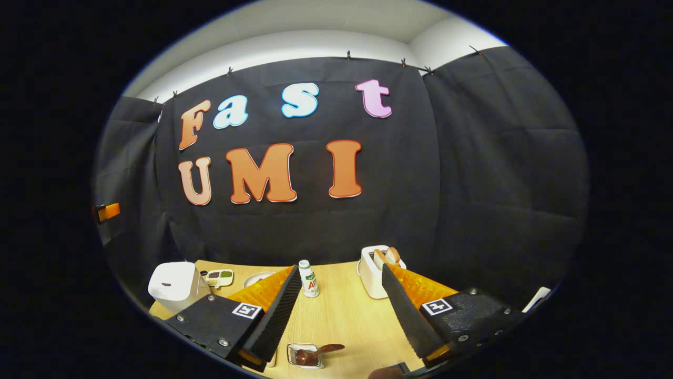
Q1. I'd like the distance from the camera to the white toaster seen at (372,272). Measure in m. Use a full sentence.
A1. The camera sees the white toaster seen at (372,272) at a depth of 0.474 meters.

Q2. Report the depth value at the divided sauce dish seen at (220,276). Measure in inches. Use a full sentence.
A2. The distance from the camera to the divided sauce dish seen at (220,276) is 23.6 inches.

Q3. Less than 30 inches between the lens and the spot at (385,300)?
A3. yep

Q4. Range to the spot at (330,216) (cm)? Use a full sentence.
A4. In camera coordinates, the spot at (330,216) has a depth of 82.6 centimeters.

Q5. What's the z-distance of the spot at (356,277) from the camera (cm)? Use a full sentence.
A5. From where the picture was taken, the spot at (356,277) is about 63.8 centimeters away.

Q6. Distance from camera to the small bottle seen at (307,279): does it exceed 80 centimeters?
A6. nope

